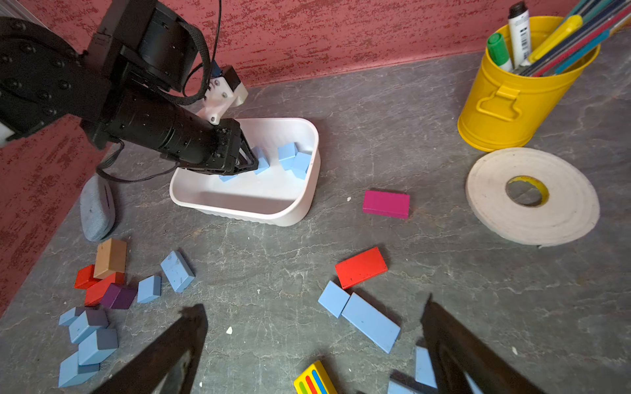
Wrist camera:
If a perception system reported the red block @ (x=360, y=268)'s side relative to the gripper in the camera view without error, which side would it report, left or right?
right
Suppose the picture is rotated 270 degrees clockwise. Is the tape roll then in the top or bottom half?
top
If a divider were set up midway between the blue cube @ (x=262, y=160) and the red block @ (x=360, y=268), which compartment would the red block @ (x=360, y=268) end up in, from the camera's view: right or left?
right
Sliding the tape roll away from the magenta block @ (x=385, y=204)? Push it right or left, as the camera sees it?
right
